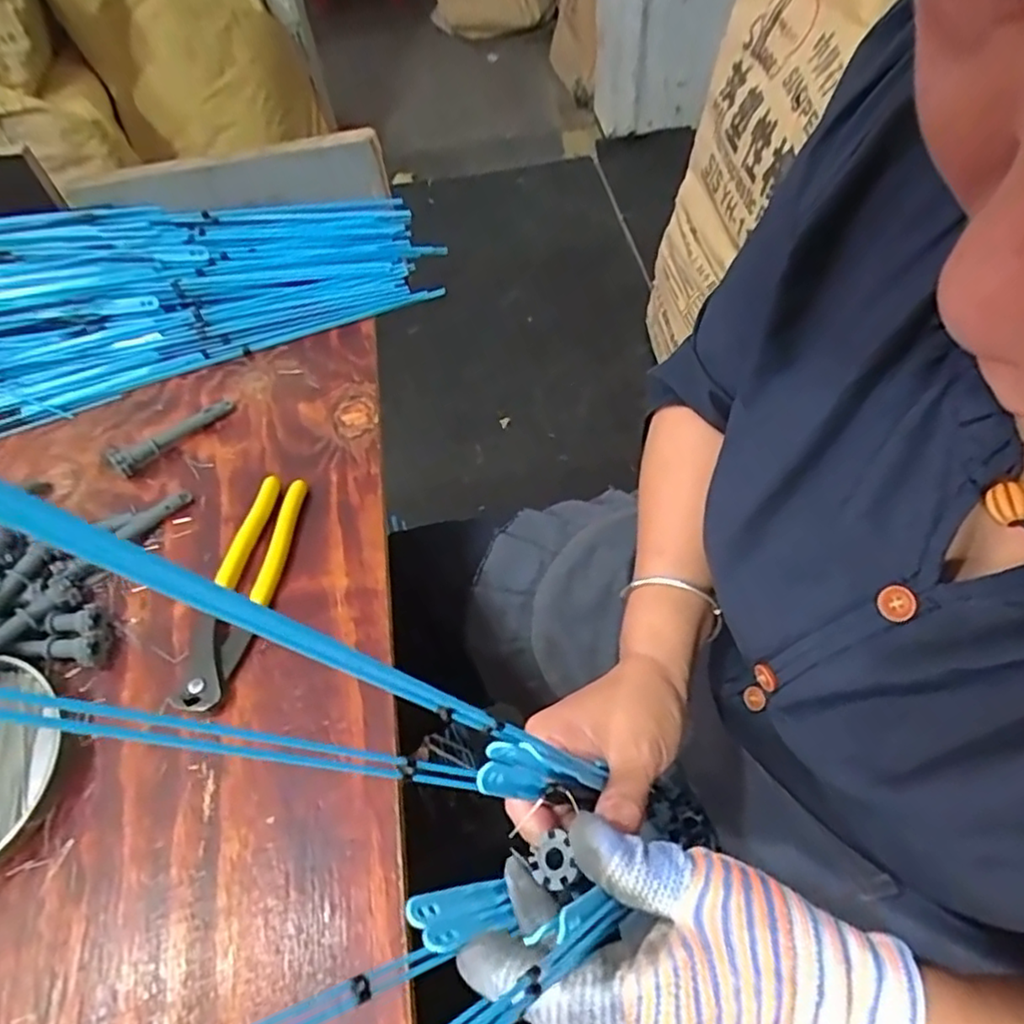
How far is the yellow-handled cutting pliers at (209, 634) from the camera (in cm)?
43.5
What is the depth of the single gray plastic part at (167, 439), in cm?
51.2
